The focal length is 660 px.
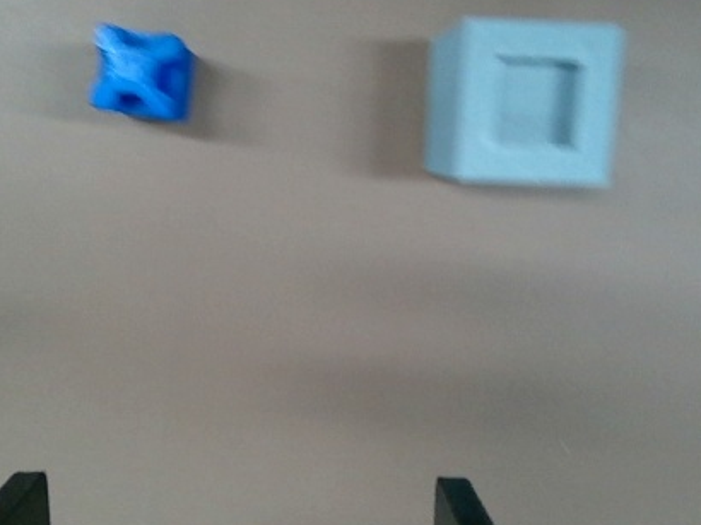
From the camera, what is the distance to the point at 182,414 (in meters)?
0.46

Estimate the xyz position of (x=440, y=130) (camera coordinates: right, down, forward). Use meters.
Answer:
(0.056, -0.084, 0.426)

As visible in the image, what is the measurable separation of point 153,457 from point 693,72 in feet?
1.53

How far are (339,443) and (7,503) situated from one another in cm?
37.6

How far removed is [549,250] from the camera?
48.2 centimetres

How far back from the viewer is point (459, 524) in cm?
12.0

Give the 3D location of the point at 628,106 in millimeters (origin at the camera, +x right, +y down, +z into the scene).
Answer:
(192, -109, 472)

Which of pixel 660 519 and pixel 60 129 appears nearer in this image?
pixel 60 129

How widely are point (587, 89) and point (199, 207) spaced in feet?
0.83

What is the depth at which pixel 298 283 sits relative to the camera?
46.0cm

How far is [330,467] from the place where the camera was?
1.587 feet

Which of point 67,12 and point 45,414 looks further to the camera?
point 45,414

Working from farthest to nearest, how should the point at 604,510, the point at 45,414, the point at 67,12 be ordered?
the point at 604,510 > the point at 45,414 > the point at 67,12

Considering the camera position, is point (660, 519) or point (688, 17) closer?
point (688, 17)

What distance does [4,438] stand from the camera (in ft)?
1.47

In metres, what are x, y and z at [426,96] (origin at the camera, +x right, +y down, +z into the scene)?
(0.051, -0.113, 0.452)

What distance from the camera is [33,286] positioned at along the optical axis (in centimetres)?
43.3

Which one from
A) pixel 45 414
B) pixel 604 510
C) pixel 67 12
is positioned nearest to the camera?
pixel 67 12

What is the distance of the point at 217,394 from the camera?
464mm

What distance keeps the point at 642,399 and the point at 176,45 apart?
41.3 centimetres

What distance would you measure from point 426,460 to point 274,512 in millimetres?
118

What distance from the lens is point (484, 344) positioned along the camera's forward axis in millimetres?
486

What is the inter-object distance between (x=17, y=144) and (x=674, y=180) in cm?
45.6
